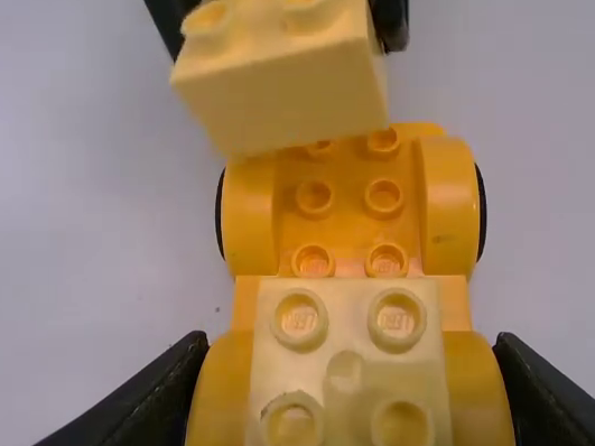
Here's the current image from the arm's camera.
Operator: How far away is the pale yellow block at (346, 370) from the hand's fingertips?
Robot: The pale yellow block at (346, 370) is 26 mm away.
